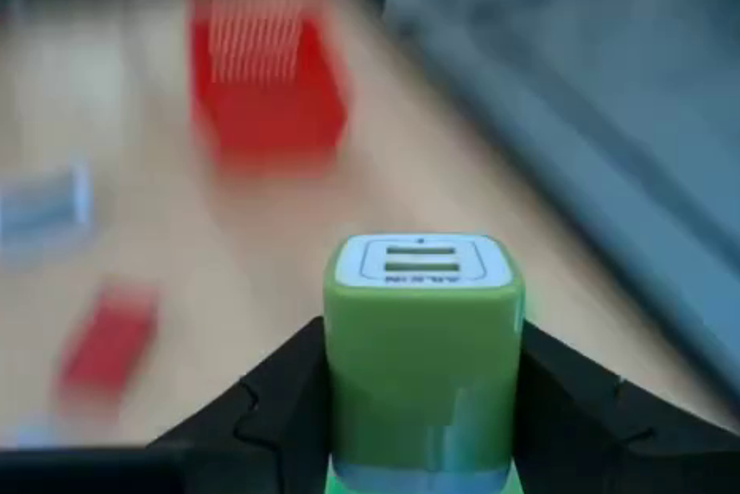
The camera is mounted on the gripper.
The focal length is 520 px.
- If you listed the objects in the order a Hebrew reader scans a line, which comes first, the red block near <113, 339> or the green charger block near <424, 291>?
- the green charger block
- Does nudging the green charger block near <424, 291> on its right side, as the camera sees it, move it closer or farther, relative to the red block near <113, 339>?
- closer
